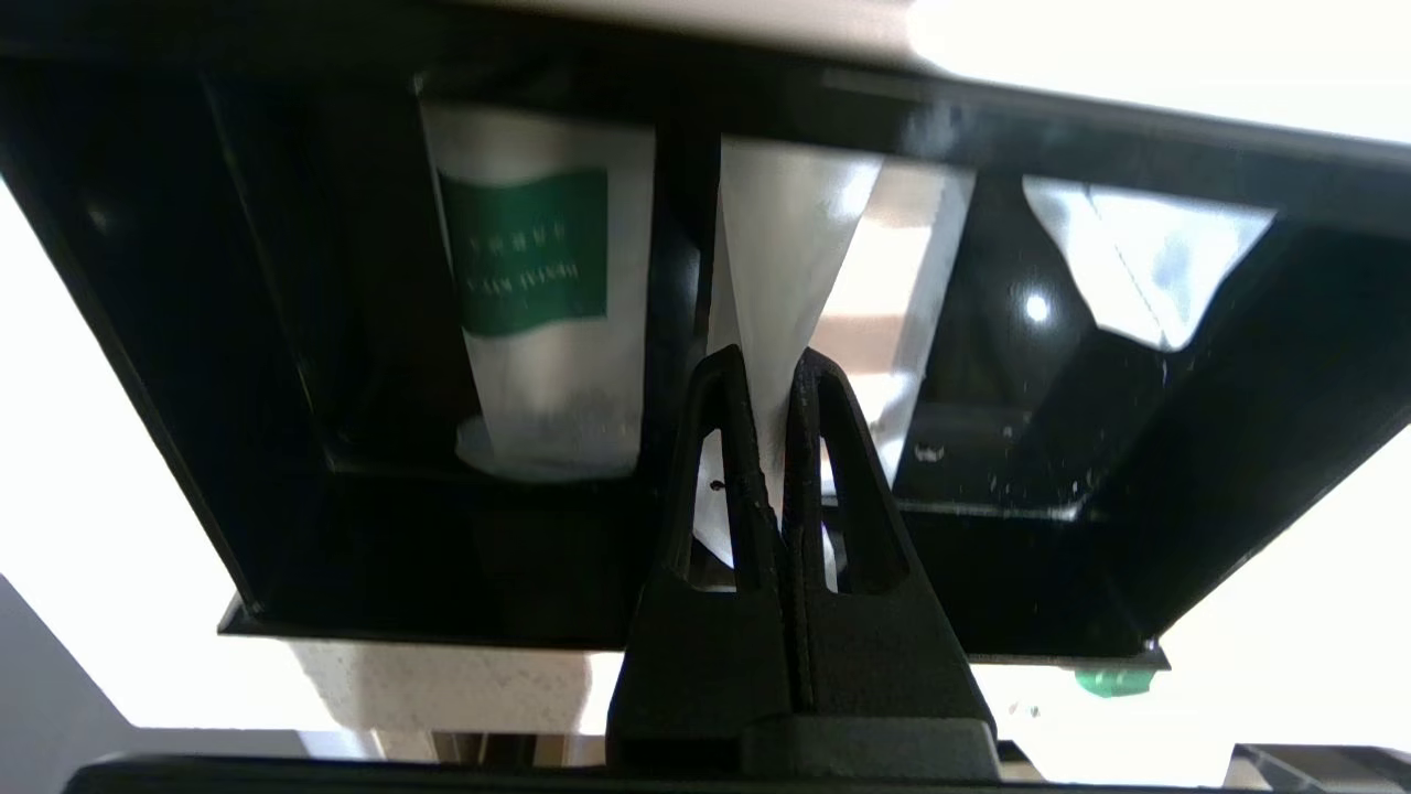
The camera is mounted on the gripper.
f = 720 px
1. Does the width of the green label exceed 5 cm? Yes or no?
no
2. From the camera, how far is the green label? Use cm. No need to be exact. Number only.
11
3. how far the green label located at (526, 229) from the white packet located at (541, 178)
Use cm. No need to be exact. Number only.
1
